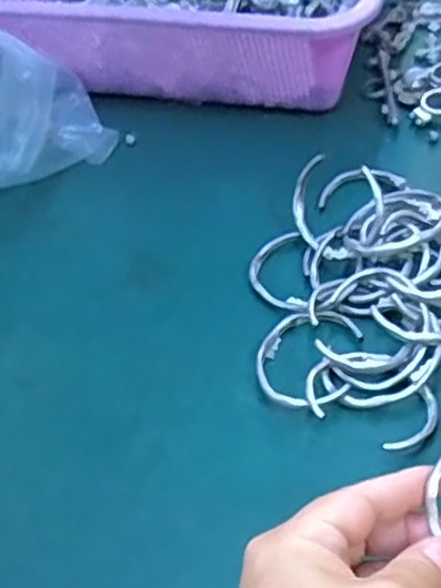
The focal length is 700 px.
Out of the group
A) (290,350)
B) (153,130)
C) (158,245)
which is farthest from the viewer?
(153,130)

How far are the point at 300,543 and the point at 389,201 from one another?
0.266m

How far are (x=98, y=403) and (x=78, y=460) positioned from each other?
0.037 metres

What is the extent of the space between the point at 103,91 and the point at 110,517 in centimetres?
33.0

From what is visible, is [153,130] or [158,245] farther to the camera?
[153,130]

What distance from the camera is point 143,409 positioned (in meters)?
0.386

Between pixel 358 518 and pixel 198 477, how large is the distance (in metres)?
0.133

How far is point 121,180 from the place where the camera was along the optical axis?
51.5 centimetres

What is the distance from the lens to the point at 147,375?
402 millimetres

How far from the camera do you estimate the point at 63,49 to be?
1.772 feet

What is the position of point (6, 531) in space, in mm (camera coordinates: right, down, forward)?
(-106, 118, 347)

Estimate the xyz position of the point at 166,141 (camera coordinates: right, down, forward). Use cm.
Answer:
(-3.6, -10.4, 53.6)

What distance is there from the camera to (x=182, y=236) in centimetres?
47.1

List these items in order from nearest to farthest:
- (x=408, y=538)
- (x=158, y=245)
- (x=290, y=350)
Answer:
1. (x=408, y=538)
2. (x=290, y=350)
3. (x=158, y=245)

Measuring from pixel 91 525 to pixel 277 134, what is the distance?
29.8 centimetres

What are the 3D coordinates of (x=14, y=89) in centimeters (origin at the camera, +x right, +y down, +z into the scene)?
(-12.0, -11.8, 47.2)

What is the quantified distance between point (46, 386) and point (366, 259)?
19.3cm

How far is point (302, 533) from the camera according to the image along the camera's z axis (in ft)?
0.731

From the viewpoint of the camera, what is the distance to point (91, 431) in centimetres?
38.1

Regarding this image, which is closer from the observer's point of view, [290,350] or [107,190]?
[290,350]

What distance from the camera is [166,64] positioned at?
530mm

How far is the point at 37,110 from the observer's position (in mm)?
482
